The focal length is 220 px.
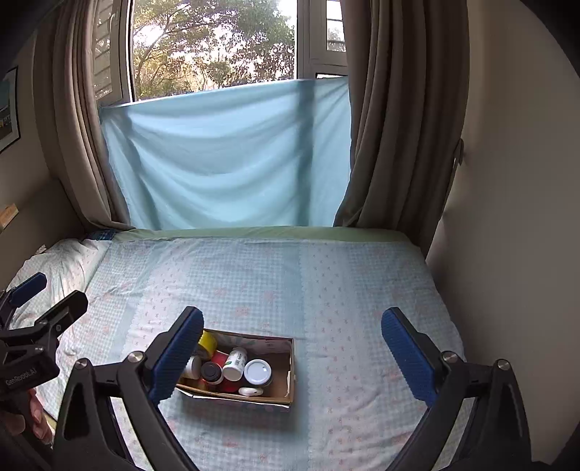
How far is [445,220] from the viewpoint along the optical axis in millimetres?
848

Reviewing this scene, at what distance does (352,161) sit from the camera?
2.768 ft

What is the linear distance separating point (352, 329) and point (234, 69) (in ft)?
3.722

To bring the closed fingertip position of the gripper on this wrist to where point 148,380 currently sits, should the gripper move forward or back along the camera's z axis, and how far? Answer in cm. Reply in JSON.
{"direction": "back", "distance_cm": 6.9}

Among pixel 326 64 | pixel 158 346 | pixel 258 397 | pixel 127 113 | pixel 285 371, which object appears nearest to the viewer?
pixel 158 346

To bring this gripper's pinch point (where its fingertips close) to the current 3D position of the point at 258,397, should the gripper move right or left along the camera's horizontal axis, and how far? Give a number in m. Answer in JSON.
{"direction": "left", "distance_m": 0.076}

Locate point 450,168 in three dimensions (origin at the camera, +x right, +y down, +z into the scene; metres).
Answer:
(0.657, -0.330, 0.700)

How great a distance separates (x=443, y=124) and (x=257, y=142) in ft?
2.691

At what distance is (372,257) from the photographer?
835 mm

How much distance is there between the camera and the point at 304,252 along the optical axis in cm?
86.2

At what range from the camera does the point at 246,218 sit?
120.2 centimetres

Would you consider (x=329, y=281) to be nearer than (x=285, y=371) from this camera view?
No

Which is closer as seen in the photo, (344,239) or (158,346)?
(158,346)

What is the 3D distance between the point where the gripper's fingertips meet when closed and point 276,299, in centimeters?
60.0

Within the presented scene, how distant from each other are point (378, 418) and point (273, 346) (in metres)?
0.352

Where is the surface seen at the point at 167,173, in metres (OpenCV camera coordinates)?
(-0.652, -0.400, 1.005)

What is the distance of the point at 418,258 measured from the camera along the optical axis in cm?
84.3

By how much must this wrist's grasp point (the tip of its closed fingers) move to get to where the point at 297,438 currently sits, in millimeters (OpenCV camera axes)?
(16, 429, 269)

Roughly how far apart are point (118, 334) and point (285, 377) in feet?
1.966

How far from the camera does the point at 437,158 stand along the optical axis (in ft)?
2.397

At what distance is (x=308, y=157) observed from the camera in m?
0.982

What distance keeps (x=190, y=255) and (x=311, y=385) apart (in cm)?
67.7

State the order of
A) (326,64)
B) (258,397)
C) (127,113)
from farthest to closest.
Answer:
(127,113) → (326,64) → (258,397)

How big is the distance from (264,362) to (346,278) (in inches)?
16.17

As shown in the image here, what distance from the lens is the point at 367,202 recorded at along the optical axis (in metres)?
0.887

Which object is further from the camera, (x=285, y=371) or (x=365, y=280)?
(x=365, y=280)

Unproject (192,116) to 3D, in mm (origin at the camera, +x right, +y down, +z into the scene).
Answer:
(-450, -608, 821)
